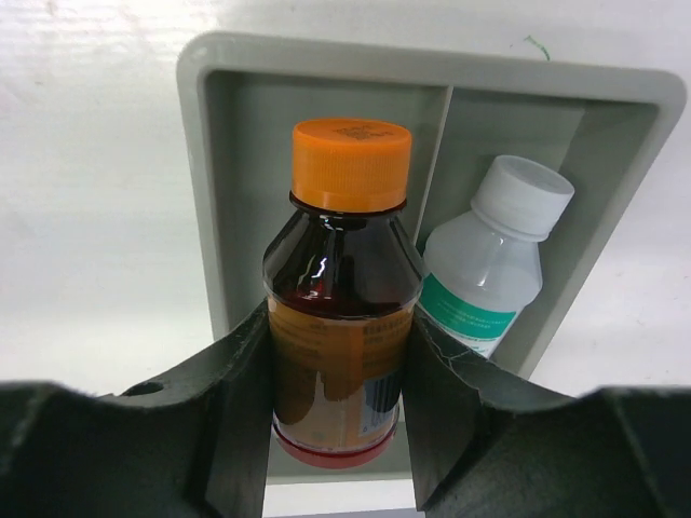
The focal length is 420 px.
### So how far away from us is the spot at (284,357) in this picture, in centimetres? Roughly is fine. Spell it out.
Eleven centimetres

### Which is farther away in this picture, the spot at (288,90) or the spot at (374,160)?
The spot at (288,90)

### How far is the spot at (374,465) from me, looking through this camera, in centimetres? Roughly is fine. Spell it out.
Twenty-five centimetres

### distance from camera to the spot at (628,169), in centimetres? Roughly is fine. Spell it out.
Thirteen centimetres

### What's the depth of the spot at (408,270) in this frame, in centimetres? Roughly is fine. Spell it out.
Eleven centimetres

### i need the depth for the spot at (456,254)
Answer in centimetres. Roughly is fine. Spell it out.
Fifteen centimetres

### Not the pixel distance, the real one: how far is the spot at (456,254) from the spot at (628,169), in centimetres? Roughly is fine. Spell it out.
Six centimetres

